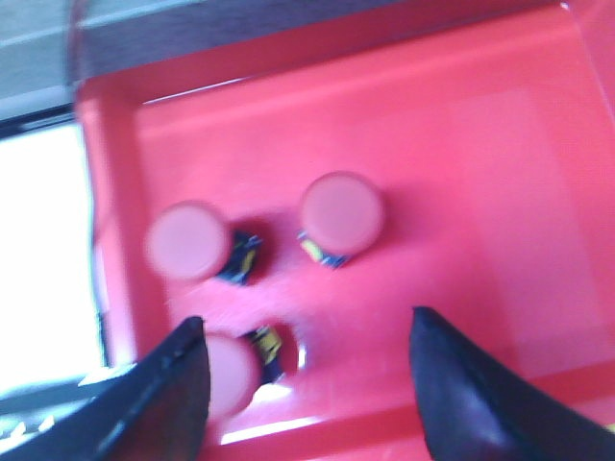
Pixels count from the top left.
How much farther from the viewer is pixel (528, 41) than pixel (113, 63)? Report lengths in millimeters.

48 millimeters

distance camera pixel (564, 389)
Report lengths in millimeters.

248 millimeters

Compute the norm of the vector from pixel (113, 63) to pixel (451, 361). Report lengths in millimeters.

227 millimeters

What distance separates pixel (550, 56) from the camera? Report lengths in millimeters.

291 millimeters

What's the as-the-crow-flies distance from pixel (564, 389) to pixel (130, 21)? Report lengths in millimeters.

280 millimeters

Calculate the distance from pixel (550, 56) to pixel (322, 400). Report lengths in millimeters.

246 millimeters

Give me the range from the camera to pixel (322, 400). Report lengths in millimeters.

265 millimeters

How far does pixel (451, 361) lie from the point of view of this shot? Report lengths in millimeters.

89 millimeters

